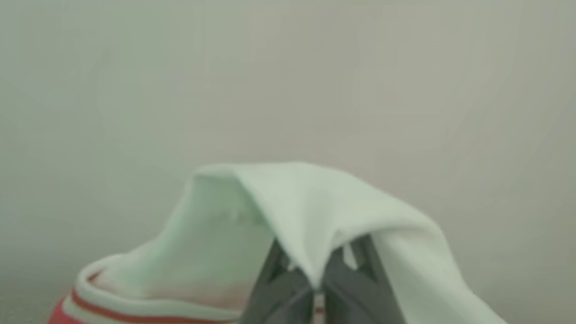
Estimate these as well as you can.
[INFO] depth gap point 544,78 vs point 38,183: 4in
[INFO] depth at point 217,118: 18in
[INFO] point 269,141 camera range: 19in
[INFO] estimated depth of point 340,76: 19in
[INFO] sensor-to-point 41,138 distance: 17in
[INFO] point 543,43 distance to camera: 21in
